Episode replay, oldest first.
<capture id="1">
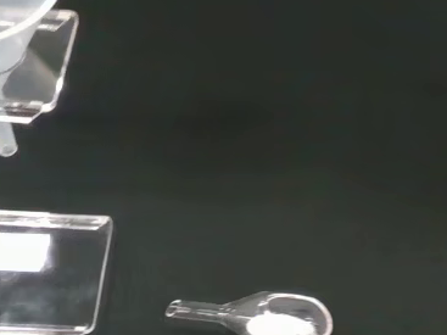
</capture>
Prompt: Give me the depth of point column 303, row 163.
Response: 59.5 cm

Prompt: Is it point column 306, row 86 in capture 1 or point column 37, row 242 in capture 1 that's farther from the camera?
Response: point column 306, row 86 in capture 1

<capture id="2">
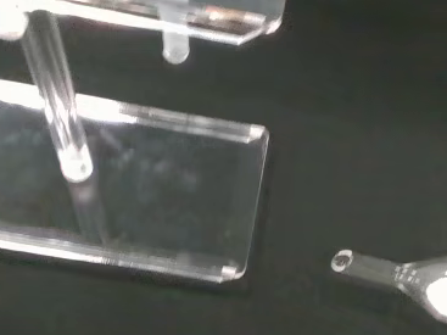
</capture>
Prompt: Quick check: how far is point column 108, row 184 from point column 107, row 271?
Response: 5.2 cm

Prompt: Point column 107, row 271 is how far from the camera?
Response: 39.2 cm

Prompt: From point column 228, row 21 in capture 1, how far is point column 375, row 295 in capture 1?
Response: 33.0 cm

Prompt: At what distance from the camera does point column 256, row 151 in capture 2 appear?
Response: 43.3 cm

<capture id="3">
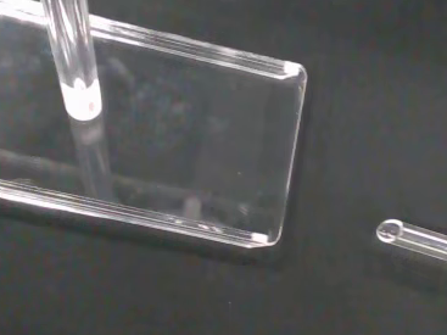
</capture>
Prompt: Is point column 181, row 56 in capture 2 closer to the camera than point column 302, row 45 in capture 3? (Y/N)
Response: Y

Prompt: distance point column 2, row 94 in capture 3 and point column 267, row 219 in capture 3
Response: 13.6 cm

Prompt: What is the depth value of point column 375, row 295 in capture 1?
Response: 50.8 cm

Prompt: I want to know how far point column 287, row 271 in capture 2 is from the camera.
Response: 39.5 cm

